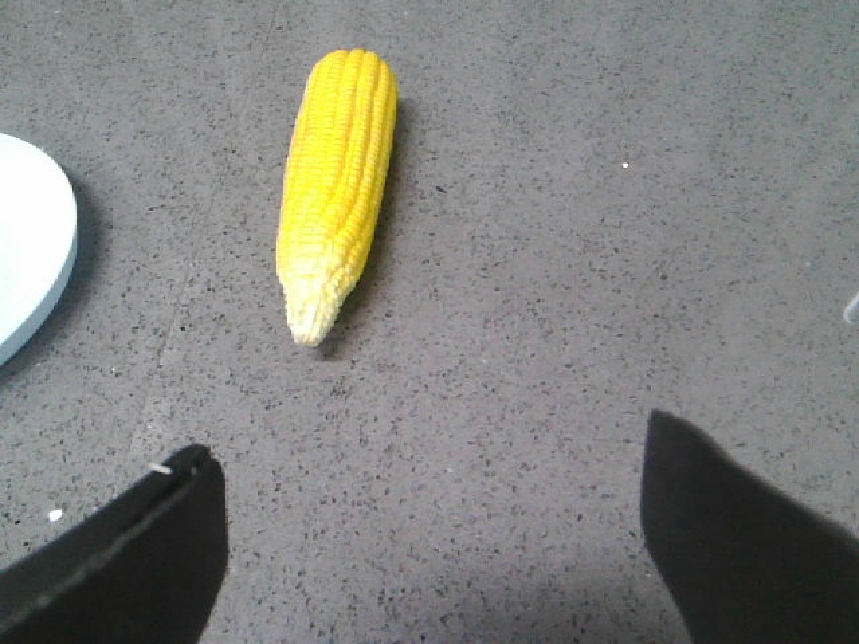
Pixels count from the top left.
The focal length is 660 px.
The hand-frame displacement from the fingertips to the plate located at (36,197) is 208 mm to the left, 2 mm up and 248 mm forward.
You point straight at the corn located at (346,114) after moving 44 mm to the left and 44 mm up.
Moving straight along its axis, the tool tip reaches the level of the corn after 247 mm.
